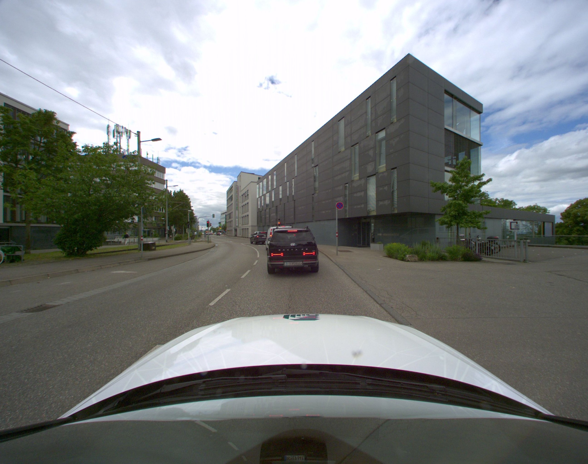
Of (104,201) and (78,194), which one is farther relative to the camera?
(104,201)

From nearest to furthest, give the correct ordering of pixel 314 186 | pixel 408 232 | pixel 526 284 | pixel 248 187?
pixel 526 284 → pixel 408 232 → pixel 314 186 → pixel 248 187

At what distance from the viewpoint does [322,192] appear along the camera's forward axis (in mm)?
24741

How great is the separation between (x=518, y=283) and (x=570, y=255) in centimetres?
1428

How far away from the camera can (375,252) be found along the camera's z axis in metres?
14.6

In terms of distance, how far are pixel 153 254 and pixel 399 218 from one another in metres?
19.1

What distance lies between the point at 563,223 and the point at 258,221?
65858 millimetres

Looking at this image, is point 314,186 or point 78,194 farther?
point 314,186

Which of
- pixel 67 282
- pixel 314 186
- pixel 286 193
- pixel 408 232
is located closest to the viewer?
pixel 67 282

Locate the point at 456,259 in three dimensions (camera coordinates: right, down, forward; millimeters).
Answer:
(7985, 1444, 11116)

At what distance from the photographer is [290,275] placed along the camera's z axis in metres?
7.67

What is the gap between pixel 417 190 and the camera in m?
14.8

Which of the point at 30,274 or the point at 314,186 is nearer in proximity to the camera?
the point at 30,274

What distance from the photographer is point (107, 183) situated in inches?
468

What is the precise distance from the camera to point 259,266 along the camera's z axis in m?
9.83

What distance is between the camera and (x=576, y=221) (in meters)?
44.8

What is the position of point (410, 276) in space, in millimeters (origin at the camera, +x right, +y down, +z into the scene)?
(3525, 1415, 6894)

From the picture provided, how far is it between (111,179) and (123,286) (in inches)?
334

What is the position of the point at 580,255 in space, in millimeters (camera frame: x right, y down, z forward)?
(17988, 1572, 13995)

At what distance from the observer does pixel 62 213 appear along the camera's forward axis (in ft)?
33.5

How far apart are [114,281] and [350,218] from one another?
1951 cm

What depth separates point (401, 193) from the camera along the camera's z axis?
1512 centimetres

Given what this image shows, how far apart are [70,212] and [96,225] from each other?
1.62 metres
